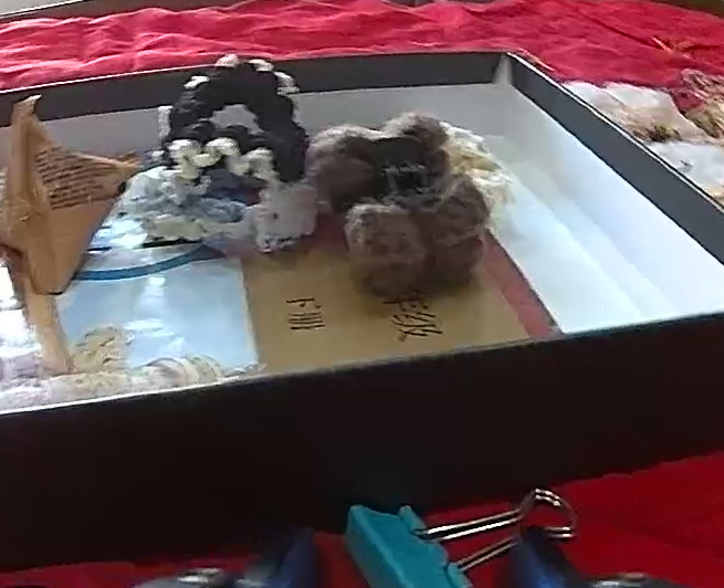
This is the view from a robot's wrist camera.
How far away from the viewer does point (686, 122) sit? 387 millimeters
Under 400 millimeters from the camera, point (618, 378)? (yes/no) yes
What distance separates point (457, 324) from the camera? 226 millimeters
